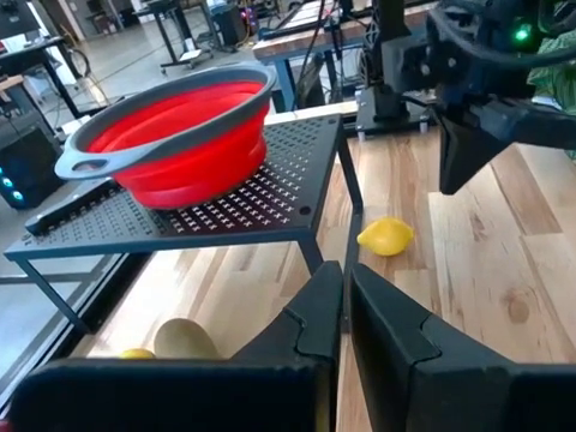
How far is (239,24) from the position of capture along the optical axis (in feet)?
15.46

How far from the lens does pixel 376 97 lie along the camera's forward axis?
705 millimetres

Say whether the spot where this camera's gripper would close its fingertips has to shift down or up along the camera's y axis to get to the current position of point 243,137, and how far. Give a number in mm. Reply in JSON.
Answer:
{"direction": "up", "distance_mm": 89}

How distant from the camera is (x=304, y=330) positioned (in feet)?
0.22

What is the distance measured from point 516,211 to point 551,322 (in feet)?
0.58

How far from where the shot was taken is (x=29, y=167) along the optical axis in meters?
3.28

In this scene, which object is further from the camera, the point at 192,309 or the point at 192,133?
the point at 192,309

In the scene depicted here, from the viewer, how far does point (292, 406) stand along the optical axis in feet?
0.11

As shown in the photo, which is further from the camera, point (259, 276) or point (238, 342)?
point (259, 276)

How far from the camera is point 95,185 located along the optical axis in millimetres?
470

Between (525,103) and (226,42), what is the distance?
507.6cm

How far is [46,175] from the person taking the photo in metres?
3.40

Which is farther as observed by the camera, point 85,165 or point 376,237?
point 376,237

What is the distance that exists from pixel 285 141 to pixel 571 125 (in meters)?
0.29

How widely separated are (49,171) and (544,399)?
13.100 ft

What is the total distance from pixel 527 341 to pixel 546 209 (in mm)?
213

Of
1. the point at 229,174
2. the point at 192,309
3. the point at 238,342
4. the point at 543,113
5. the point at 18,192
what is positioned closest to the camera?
the point at 543,113

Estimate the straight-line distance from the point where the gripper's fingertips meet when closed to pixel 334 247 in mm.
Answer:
418

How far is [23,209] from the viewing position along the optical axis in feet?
10.97

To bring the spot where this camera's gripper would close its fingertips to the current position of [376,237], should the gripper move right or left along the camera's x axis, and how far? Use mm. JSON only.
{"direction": "right", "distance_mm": 92}

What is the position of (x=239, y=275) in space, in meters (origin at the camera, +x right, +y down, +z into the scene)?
(-0.065, 0.080, 0.529)

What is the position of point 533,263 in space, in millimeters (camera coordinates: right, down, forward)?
(278, 54, 422)

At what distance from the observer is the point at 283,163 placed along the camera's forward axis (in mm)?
411

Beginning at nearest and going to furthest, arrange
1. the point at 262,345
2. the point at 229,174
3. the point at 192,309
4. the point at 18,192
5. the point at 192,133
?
1. the point at 262,345
2. the point at 192,133
3. the point at 229,174
4. the point at 192,309
5. the point at 18,192

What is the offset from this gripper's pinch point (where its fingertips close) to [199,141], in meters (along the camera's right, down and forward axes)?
(-0.085, -0.079, 0.202)

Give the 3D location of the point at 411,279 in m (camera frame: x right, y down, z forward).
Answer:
(0.145, 0.074, 0.450)

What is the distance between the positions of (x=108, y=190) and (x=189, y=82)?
15.9cm
